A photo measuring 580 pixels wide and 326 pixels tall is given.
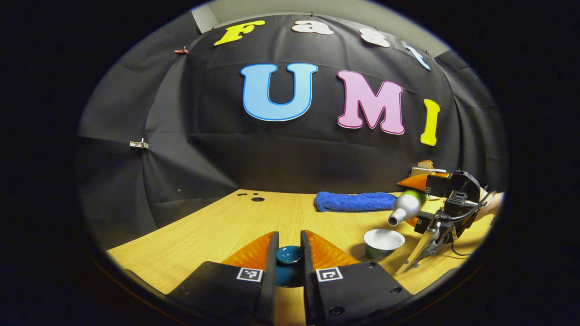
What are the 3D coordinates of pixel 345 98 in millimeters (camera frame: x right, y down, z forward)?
(234, -344, 553)

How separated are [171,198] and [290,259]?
0.671 meters

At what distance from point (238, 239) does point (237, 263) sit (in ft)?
0.755

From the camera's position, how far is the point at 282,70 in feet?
1.679

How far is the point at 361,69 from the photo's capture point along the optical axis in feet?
1.664

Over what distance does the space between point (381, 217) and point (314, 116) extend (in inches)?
20.18

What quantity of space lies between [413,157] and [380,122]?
1.021 feet

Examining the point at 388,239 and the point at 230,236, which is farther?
the point at 230,236

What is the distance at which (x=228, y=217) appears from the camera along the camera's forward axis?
373mm

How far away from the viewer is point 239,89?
524 mm

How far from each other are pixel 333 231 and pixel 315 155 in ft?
1.270

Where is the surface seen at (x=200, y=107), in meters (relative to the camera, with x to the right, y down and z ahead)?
(-0.434, -0.313, 0.533)

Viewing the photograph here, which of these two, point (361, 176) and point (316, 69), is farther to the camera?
point (361, 176)

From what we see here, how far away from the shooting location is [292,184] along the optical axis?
675 millimetres

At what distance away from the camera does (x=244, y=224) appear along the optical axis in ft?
1.135

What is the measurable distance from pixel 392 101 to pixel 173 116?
3.479ft

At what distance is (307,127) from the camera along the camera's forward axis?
0.596 m

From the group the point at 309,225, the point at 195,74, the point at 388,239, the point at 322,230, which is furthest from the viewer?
the point at 195,74

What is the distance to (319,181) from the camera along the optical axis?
26.13 inches

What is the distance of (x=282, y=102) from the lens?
0.553 meters

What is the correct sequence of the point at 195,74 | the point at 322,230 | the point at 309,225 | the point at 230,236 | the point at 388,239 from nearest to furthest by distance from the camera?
the point at 388,239 < the point at 230,236 < the point at 322,230 < the point at 309,225 < the point at 195,74

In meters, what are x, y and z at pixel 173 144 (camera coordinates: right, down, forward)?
(-0.532, -0.113, 0.484)

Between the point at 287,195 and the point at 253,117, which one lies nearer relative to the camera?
the point at 253,117
